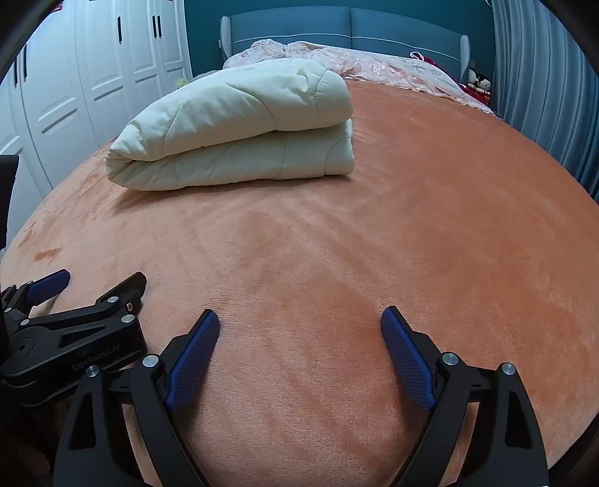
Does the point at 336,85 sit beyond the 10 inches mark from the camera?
No.

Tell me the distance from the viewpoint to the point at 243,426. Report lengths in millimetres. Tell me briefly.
The distance from the camera to the point at 243,426 is 78 millimetres.

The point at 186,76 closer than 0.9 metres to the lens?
No.

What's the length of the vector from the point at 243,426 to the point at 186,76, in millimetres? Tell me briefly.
The distance of the point at 243,426 from the point at 186,76 is about 2369 millimetres.

